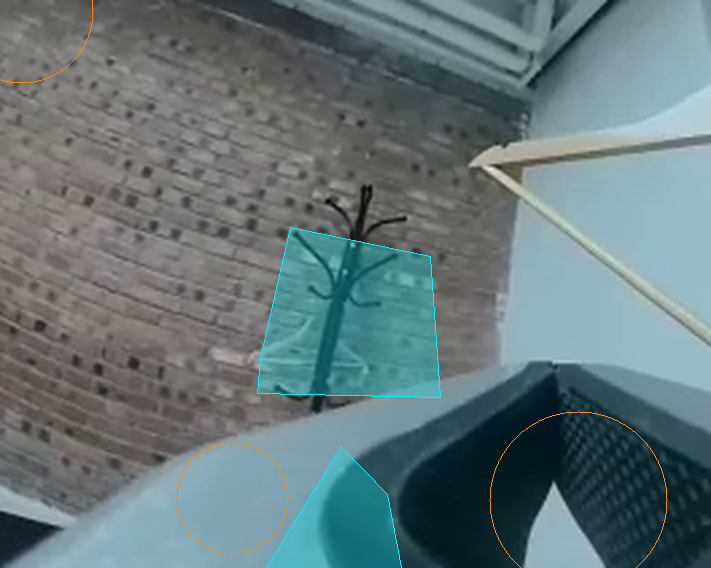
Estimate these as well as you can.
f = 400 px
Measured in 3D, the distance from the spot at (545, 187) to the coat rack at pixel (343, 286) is 83 cm.
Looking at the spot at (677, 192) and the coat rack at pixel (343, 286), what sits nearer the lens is the spot at (677, 192).
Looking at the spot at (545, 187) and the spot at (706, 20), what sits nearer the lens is the spot at (706, 20).
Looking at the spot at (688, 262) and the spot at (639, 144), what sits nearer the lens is the spot at (639, 144).
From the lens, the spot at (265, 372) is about 153 cm away.
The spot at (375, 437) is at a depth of 9 cm.
